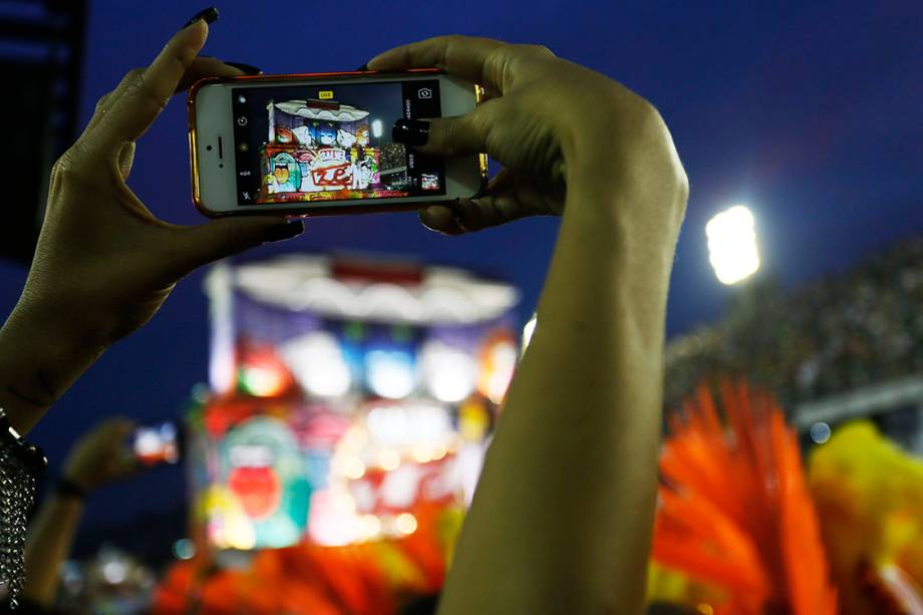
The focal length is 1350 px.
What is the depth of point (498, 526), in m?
0.37
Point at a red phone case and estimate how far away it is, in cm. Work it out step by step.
Pixel: (289, 210)
Opposite edges: (190, 149), (485, 156)
Span in pixels = sqrt((485 - 190)**2 + (156 - 149)**2) = 295 px
Physical span ~ 12.6 cm
Distance = focal length * physical span / span in pixels = 1350 * 12.6 / 295 = 57.7 cm
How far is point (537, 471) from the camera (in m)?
0.37
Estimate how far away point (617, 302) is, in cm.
37.6
